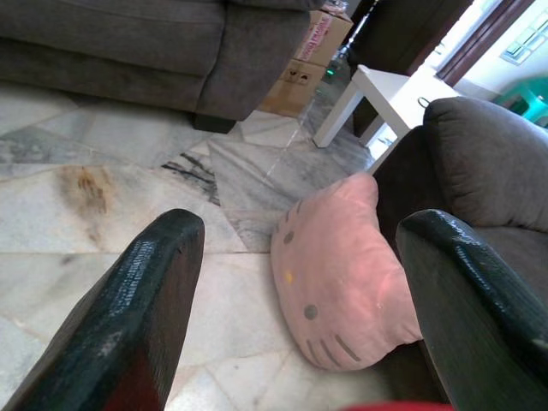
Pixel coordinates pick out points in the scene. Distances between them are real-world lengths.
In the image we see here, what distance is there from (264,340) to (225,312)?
0.112 metres

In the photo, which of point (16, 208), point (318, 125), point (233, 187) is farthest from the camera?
point (318, 125)

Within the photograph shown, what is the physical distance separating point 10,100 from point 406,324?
1.080m

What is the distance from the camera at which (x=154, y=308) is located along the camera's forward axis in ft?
0.202

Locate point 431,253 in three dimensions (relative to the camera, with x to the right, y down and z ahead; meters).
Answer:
(0.036, 0.012, 0.081)

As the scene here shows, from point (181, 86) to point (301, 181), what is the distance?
0.482 meters

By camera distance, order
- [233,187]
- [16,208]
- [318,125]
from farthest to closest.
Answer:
[318,125] > [233,187] > [16,208]

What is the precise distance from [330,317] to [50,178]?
0.721 metres

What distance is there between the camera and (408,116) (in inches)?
40.69

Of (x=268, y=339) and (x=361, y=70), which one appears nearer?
(x=268, y=339)

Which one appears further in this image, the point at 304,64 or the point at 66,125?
the point at 304,64

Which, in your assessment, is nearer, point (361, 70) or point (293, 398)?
point (293, 398)

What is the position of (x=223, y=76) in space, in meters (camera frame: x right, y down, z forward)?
(-0.144, -0.343, 0.945)

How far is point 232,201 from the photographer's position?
100.3 centimetres

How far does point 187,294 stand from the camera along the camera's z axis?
0.287 feet

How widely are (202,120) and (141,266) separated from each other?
3.489 ft

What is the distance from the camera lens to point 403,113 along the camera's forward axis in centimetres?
103.8

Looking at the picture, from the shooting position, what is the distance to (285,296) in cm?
83.7

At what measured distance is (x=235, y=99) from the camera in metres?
1.020

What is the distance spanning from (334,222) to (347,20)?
0.707 m

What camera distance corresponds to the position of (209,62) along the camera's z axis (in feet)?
2.940

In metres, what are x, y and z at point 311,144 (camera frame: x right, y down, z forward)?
(0.131, -0.221, 1.322)

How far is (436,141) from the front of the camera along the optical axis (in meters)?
0.701
